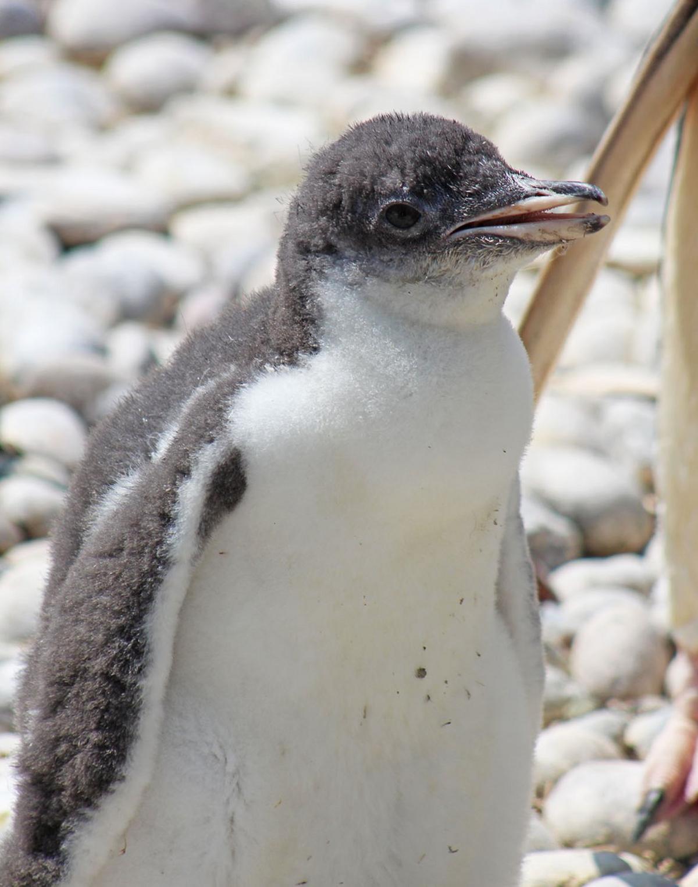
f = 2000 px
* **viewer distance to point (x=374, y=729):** 375 mm
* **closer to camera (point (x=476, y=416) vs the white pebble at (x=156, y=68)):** Point (x=476, y=416)
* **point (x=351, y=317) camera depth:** 360 mm
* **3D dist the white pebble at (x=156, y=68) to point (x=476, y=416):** 636 mm
